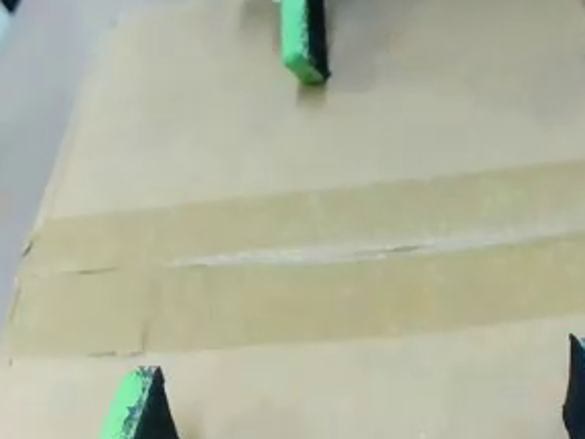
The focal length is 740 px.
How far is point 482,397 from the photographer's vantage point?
0.152m

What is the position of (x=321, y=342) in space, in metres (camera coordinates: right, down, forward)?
(0.007, 0.029, 0.171)

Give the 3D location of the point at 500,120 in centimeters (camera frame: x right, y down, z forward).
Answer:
(5.8, -2.7, 20.0)

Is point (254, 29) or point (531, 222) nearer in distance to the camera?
point (531, 222)

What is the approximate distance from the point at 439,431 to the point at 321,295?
4.6 centimetres

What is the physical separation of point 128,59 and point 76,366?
121mm

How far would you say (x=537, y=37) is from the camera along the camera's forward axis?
0.709ft

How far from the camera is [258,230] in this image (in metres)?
0.196

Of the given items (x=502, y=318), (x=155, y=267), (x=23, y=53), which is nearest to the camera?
(x=502, y=318)

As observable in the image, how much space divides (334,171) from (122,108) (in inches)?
3.22

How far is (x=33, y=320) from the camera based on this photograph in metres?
0.194

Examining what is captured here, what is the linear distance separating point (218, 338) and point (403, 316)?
0.045 metres

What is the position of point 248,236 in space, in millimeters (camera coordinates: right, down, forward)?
(-12, 5, 195)

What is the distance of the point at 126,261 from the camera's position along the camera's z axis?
200 mm

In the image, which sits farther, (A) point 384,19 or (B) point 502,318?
(A) point 384,19

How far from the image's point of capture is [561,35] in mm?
214

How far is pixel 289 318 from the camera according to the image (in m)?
0.177

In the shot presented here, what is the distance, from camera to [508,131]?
0.197 metres

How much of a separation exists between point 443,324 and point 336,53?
104mm

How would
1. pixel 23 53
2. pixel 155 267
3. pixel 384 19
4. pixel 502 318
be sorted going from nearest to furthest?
1. pixel 502 318
2. pixel 155 267
3. pixel 384 19
4. pixel 23 53

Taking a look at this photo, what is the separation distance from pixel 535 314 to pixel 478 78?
0.081 metres

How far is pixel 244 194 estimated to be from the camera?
205 millimetres
